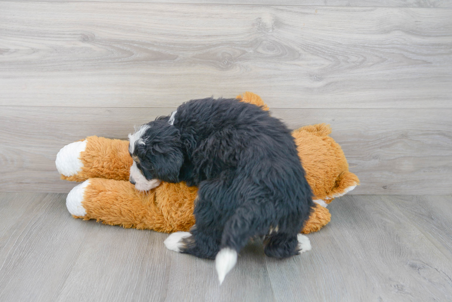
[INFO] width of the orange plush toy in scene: 33.0 cm.
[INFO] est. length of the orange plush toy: 66.1 cm.
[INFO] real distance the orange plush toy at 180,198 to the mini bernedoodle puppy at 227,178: 16.4 cm.
